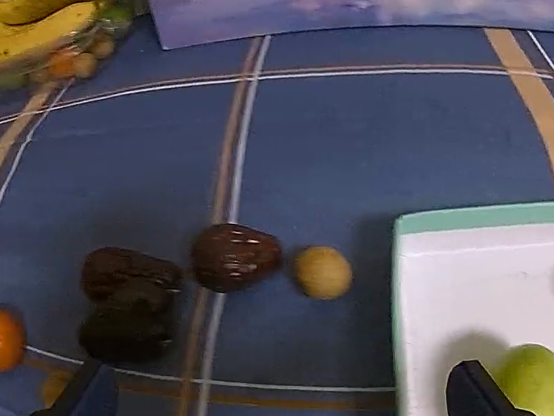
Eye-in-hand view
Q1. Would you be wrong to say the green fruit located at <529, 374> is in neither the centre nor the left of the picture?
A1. no

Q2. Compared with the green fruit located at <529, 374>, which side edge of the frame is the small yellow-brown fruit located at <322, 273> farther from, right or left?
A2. right

